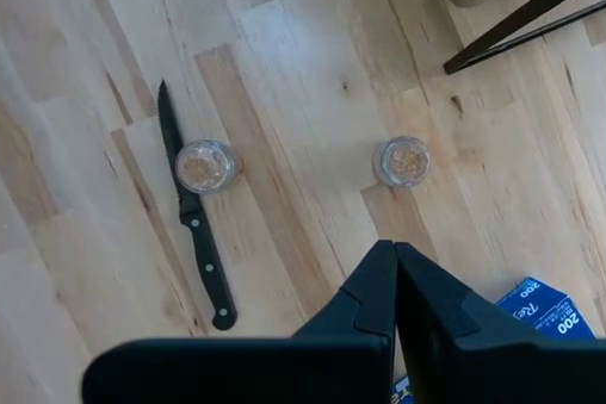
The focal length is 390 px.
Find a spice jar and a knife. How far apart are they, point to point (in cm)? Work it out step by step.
Spice jar: at (209, 165), depth ≈ 27.2 cm
Knife: at (192, 217), depth ≈ 32.0 cm
Difference in the image plane ≈ 5.2 cm
Depth difference = 32.0 - 27.2 = 4.8 cm
Distance = √(difference in the image plane² + depth difference²) = √(5.2² + 4.8²) = 7.1 cm
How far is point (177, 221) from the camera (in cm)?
32.6
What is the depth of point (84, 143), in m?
0.31
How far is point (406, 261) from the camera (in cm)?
8.9
